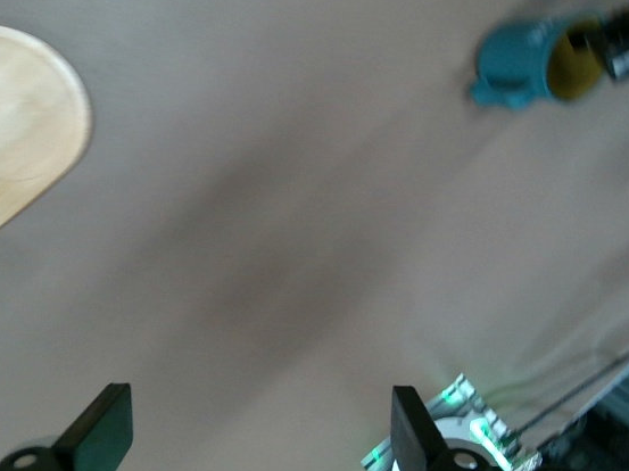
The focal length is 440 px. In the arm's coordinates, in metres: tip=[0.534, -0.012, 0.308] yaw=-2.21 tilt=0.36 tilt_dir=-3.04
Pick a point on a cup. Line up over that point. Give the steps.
Cup: at (521, 63)
Where the gripper would land: (205, 188)
Error right in the image ≈ 0.302 m
Error up in the image ≈ 0.114 m
Image right, in the arm's axes = (cos(yaw), sin(yaw)) = (cos(-2.21), sin(-2.21)) = (-0.597, -0.803)
Image up, in the arm's axes = (-sin(yaw), cos(yaw)) = (0.803, -0.597)
Move = error right × image right + error up × image up = 0.302 × (-0.597, -0.803) + 0.114 × (0.803, -0.597) = (-0.089, -0.311) m
Target = tip + move = (0.534, -0.012) + (-0.089, -0.311) = (0.445, -0.323) m
Length of the move = √((-0.089)² + (-0.311)²) = 0.323 m
Already lined up (within 0.02 m)? 0.323 ≥ 0.02, so no
